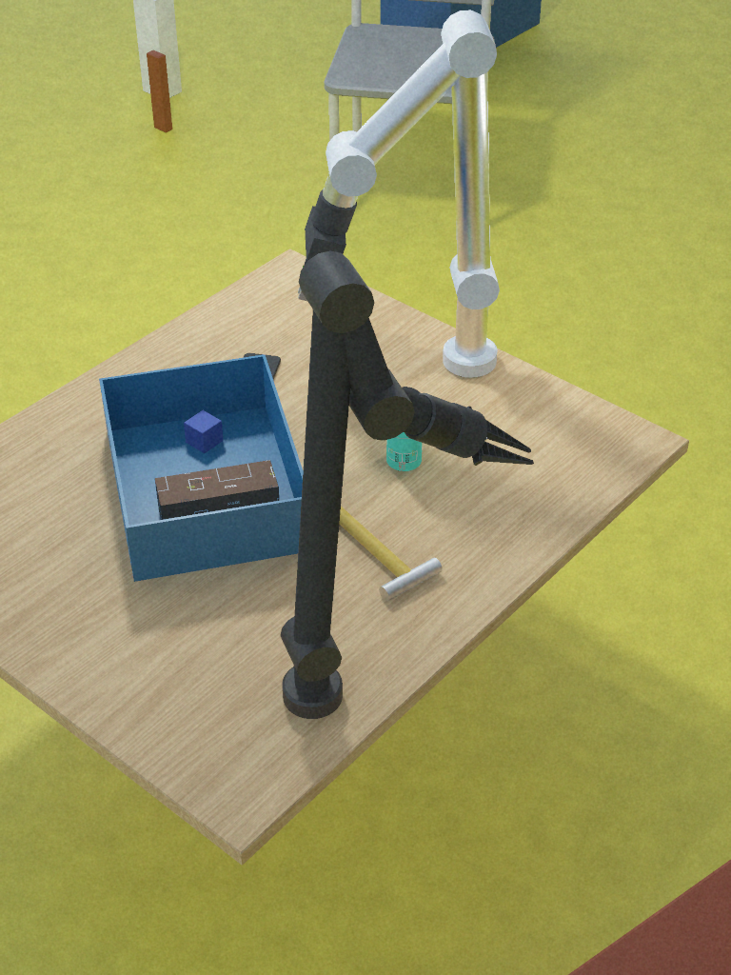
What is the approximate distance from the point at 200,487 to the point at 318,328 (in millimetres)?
755

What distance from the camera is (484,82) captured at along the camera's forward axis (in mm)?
2430

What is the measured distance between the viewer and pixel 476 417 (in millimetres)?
1941

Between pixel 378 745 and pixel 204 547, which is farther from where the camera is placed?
pixel 378 745

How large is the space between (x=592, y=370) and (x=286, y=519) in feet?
5.379

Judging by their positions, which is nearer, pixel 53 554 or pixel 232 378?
pixel 53 554

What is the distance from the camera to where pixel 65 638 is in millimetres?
2298

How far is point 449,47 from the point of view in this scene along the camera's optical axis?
236.7 cm

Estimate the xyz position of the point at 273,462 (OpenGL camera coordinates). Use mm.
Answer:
(-164, 45, -2612)

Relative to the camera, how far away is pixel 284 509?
2.369 meters

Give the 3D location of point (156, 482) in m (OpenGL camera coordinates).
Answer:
(-0.351, 0.009, -2.463)

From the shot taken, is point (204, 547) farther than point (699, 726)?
No

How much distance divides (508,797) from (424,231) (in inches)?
80.09

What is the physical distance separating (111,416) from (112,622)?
0.481m

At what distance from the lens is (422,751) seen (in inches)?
113.57

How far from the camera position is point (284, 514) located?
2.376 m

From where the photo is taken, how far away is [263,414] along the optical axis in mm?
2713

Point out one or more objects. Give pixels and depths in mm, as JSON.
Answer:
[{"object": "hammer", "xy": [389, 560], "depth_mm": 2395}]
